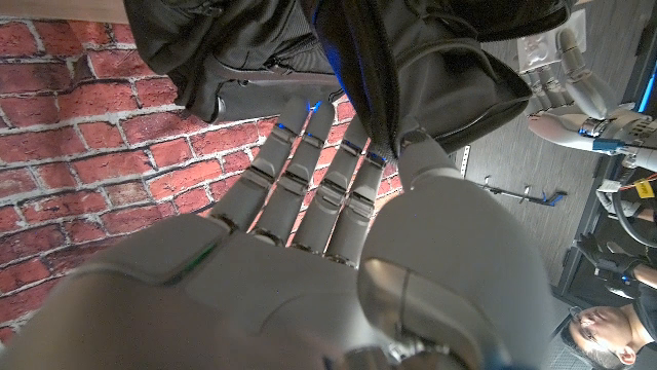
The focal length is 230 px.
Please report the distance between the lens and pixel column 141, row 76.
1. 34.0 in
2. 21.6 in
2.
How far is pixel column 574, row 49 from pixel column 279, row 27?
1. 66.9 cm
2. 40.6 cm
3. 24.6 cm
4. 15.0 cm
2.
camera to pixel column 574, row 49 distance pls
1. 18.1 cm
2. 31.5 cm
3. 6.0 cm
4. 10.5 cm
2.
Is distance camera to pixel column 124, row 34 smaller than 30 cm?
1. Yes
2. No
2.
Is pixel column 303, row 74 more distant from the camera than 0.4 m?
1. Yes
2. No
2.
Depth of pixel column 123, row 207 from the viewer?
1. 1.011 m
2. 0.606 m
2.
